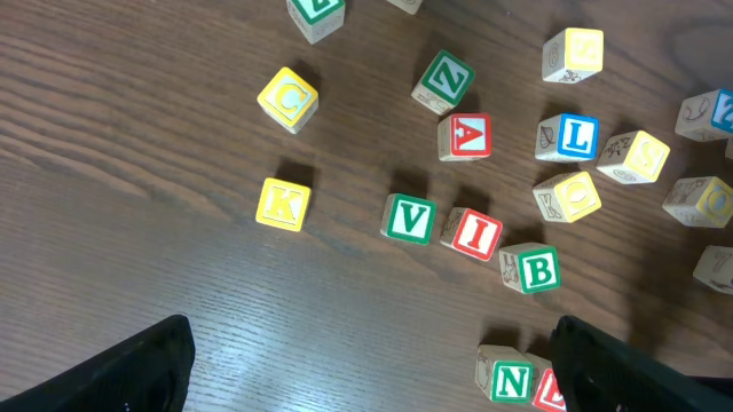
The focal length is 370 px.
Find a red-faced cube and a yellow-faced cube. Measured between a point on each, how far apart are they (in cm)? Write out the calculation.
Red-faced cube: pixel (464, 129), depth ≈ 25.7 cm
Yellow-faced cube: pixel (289, 96), depth ≈ 24.3 cm
Offset across the image ≈ 11.9 cm
Depth offset = 25.7 − 24.3 = 1.4 cm
Total distance = √(offset across the image² + depth offset²) = √(11.9² + 1.4²) = 12.0 cm
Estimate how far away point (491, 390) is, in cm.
26.1
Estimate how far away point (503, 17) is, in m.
0.291
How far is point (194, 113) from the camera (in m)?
0.264
